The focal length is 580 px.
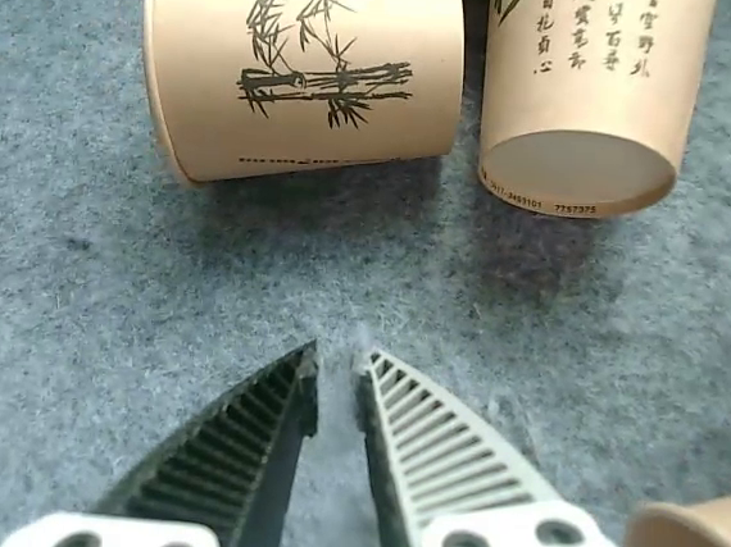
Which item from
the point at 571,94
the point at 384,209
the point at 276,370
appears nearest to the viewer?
the point at 276,370

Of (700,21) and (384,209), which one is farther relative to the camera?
(384,209)

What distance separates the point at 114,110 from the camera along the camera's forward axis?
0.768 ft

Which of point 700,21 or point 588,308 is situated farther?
point 588,308

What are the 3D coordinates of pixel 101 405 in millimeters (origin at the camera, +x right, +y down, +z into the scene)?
(-86, 43, 187)

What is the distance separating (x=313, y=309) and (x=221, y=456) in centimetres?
9.7

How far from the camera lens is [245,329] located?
0.19 m

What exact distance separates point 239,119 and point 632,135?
103 millimetres

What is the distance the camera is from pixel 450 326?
183mm

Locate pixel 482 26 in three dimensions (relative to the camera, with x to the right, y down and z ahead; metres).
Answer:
(0.046, -0.097, 0.228)

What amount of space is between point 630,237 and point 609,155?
45 mm

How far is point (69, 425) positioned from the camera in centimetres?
18.6

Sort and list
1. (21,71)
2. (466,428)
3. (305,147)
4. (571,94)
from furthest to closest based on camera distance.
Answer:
(21,71), (305,147), (571,94), (466,428)

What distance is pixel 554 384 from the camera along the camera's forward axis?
17.2 cm

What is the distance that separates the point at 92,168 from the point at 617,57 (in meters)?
0.19

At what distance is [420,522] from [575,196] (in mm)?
127

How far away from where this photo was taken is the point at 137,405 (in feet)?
0.61

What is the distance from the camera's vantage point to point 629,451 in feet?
0.54

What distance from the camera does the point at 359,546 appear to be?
0.534 ft

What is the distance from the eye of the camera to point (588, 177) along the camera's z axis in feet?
0.54

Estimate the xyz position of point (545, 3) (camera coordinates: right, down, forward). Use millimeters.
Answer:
(48, -72, 156)

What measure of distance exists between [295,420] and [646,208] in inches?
4.77

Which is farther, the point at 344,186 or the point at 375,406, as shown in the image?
the point at 344,186
